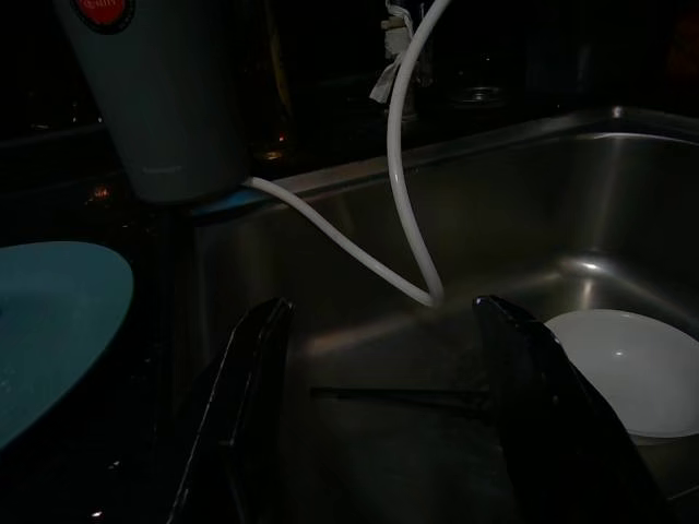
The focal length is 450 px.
Find the depth of the spot at (x=496, y=179).
a) 27 centimetres b) 15 centimetres c) 49 centimetres d) 8 centimetres

c

Tell me how far into the scene the spot at (x=581, y=336) sits, measured from the camera.
a) 79 centimetres b) 236 centimetres c) 137 centimetres d) 46 centimetres

d

depth of the spot at (x=115, y=182)
a) 45 centimetres b) 20 centimetres c) 30 centimetres

a

is the spot at (x=635, y=255) nearer to camera compared to the spot at (x=190, y=200)
a) No b) Yes

a

